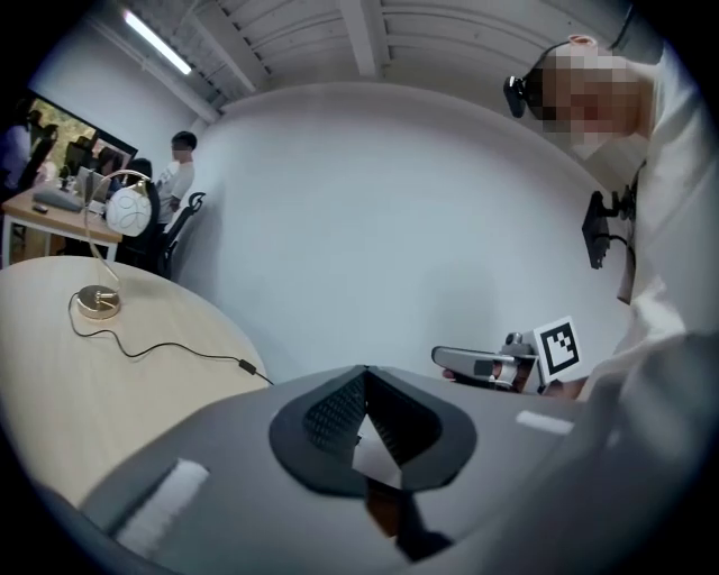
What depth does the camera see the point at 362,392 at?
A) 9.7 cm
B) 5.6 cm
A
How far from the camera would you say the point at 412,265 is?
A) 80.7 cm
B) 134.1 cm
A
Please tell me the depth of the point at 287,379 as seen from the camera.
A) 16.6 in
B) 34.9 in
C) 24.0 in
B
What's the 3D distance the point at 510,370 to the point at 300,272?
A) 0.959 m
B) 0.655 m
A
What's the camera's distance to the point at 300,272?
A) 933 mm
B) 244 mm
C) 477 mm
A
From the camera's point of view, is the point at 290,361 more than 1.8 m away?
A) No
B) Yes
A
